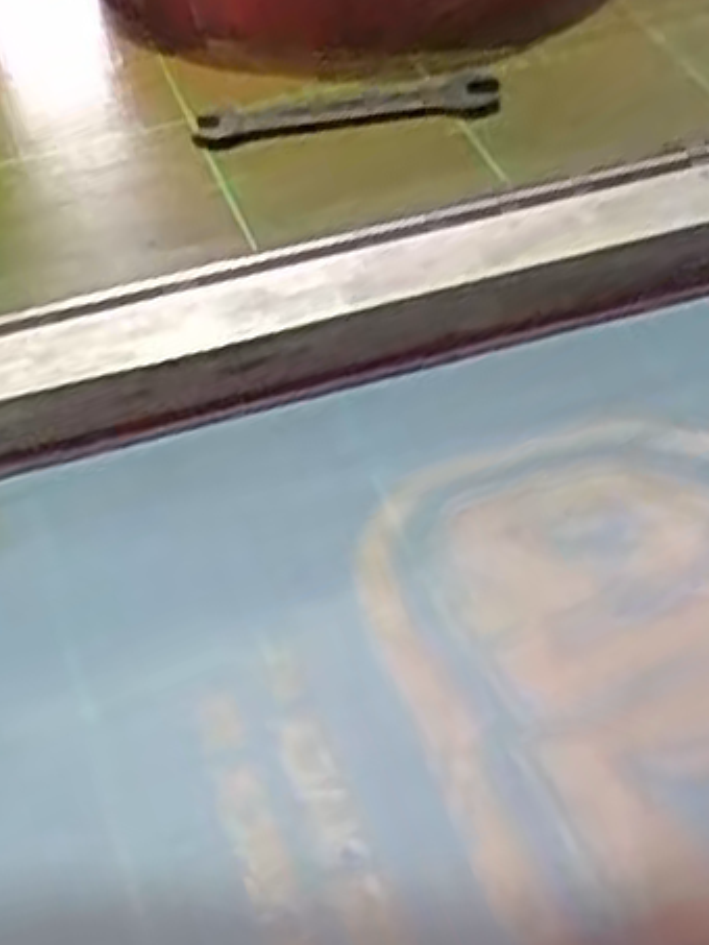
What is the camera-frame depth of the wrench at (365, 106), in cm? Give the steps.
Edges: (195, 129), (501, 93)
Actual size across the line of sight ≈ 12.7 cm
Size in pixels = √((501 − 195)² + (129 − 93)²) = 308 px
Focal length ≈ 1460 px
Depth = focal length × actual size / size in pixels = 1460 × 12.7 / 308 = 60.2 cm
